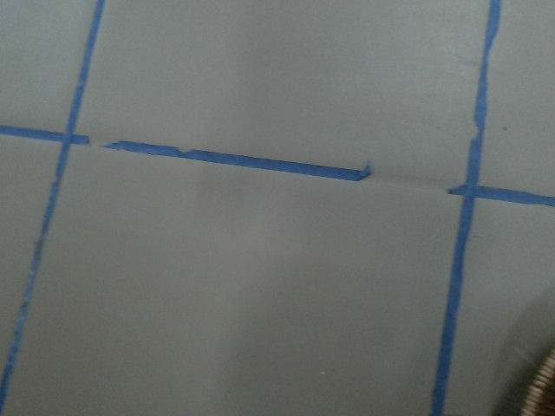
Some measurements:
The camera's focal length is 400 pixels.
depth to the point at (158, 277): 379 millimetres
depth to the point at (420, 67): 362 millimetres
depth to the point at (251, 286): 362 millimetres
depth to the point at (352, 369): 337 millimetres
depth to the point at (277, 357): 349 millimetres
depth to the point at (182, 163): 390 millimetres
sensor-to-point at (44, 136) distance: 423 millimetres
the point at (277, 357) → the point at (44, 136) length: 330 millimetres
